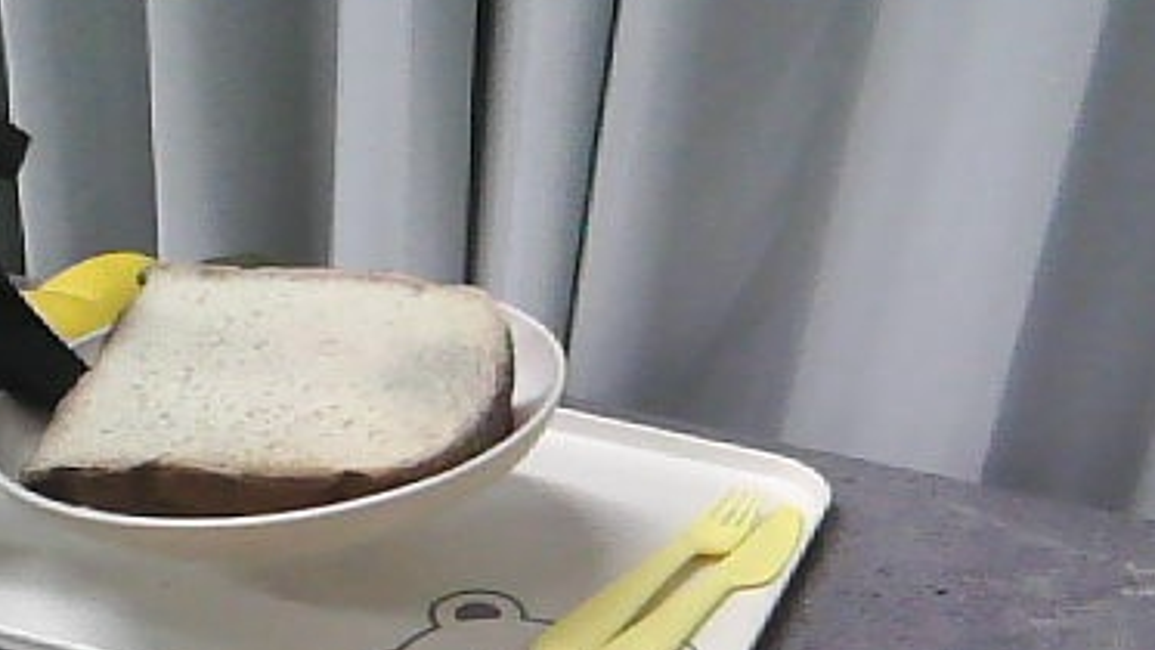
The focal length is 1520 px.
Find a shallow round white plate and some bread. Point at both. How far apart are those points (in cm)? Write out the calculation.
Shallow round white plate: at (7, 425), depth ≈ 50.9 cm
Bread: at (249, 391), depth ≈ 50.2 cm
Offset in the image plane ≈ 8.2 cm
Depth offset = 50.9 - 50.2 = 0.7 cm
Total distance = √(offset in the image plane² + depth offset²) = √(8.2² + 0.7²) = 8.2 cm
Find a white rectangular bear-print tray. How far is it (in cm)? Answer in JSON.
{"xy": [385, 642], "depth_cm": 54.4}
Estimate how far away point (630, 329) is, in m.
0.761
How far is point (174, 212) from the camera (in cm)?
80.5
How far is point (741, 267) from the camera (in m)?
0.769
